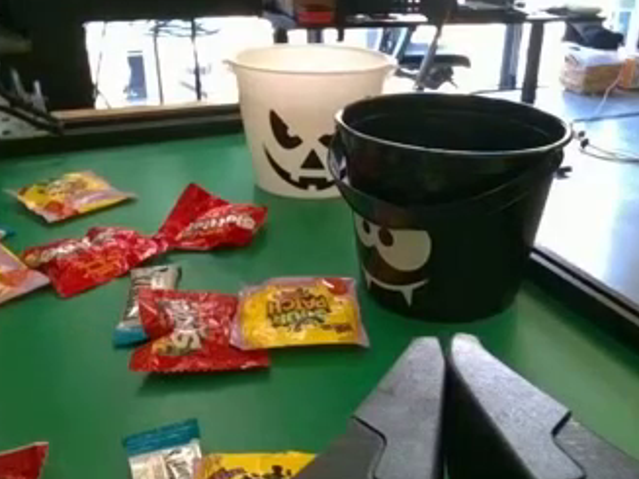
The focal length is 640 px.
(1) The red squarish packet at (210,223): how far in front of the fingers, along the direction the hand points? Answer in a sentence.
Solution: The forward offset of the red squarish packet at (210,223) from the gripper's fingertips along the gripper's axis is 37.2 centimeters.
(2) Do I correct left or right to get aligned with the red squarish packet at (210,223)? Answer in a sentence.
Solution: The red squarish packet at (210,223) is positioned to the gripper's left.
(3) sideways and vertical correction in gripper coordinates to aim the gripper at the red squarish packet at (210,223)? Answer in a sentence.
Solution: Aligning the claw with the red squarish packet at (210,223) in the tool frame takes 14.9 centimeters to the left and 9.3 centimeters down.
